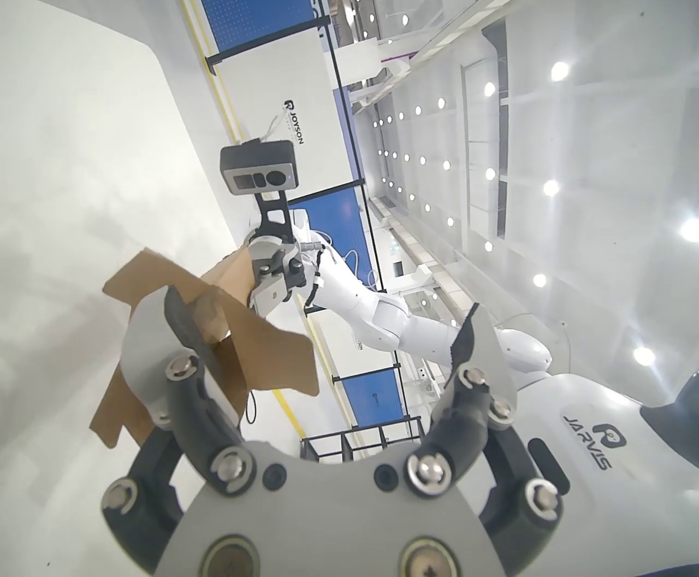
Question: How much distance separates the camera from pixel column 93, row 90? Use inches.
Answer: The camera sees pixel column 93, row 90 at a depth of 11.5in.

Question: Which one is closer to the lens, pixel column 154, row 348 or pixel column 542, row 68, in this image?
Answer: In the depth comparison of pixel column 154, row 348 and pixel column 542, row 68, the closer one is pixel column 154, row 348.

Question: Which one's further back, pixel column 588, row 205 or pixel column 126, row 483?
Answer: In terms of distance to the camera, between pixel column 588, row 205 and pixel column 126, row 483 the larger belongs to pixel column 588, row 205.

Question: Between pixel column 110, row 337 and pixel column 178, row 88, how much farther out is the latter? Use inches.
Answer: The extra depth of pixel column 178, row 88 over pixel column 110, row 337 is 58.0in.

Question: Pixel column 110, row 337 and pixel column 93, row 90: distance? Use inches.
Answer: Pixel column 93, row 90 lies at a distance from pixel column 110, row 337 of about 12.0in.

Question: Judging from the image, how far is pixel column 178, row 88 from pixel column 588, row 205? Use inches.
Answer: The vector from pixel column 178, row 88 to pixel column 588, row 205 has a length of 180.7in.

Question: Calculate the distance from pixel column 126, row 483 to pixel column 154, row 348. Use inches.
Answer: A straight line from pixel column 126, row 483 to pixel column 154, row 348 would be 1.5in long.

